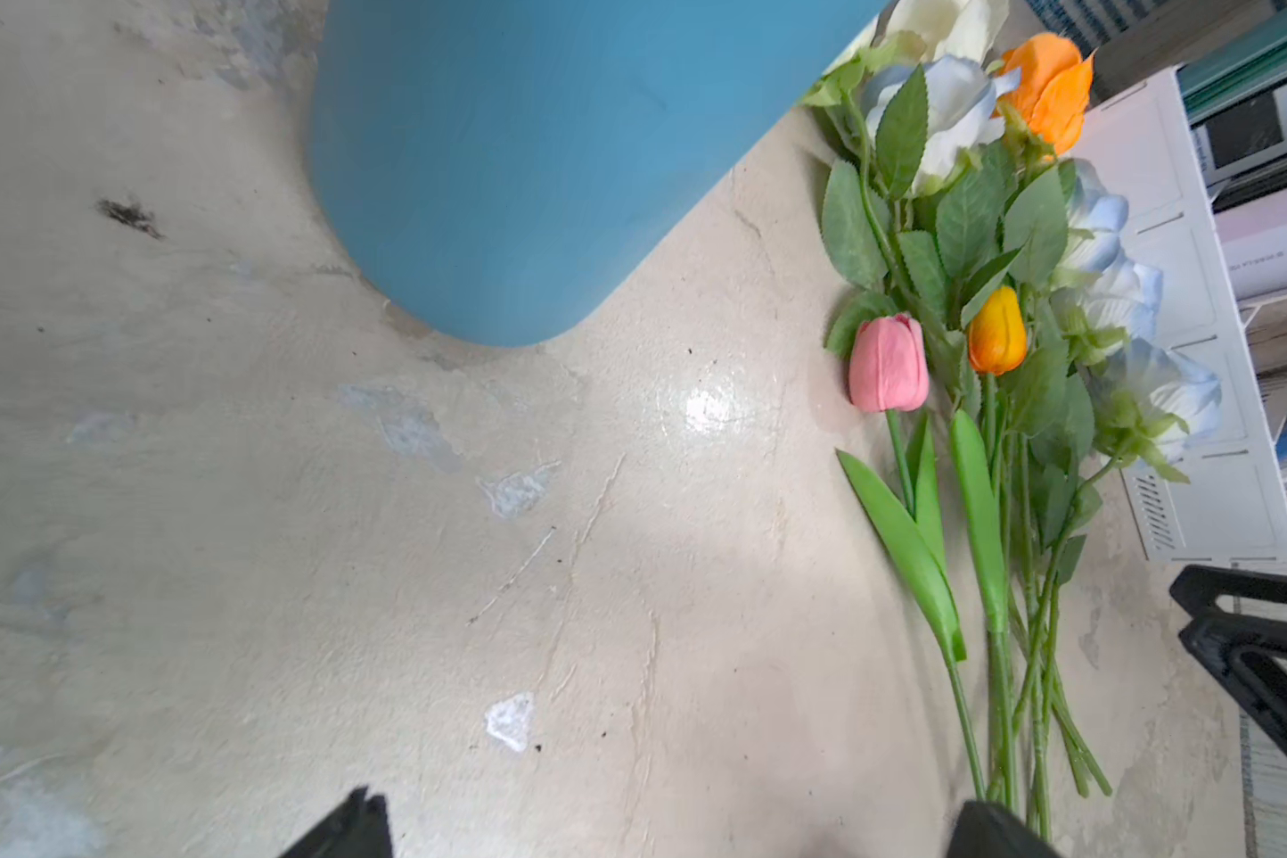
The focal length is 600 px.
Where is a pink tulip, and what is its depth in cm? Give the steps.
Position in the image: (886, 367)
Opposite edges: (885, 317), (890, 408)
Size in the image = sqrt((890 - 885)^2 + (408 - 317)^2) = 91 px
Physical size: about 4.0 cm
Distance from the camera = focal length * physical size / size in the image = 600 * 4.0 / 91 = 26.4 cm
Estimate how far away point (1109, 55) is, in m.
0.530
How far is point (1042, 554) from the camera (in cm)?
36.0
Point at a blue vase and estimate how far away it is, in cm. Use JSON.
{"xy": [536, 111], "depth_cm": 10.7}
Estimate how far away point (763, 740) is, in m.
0.248
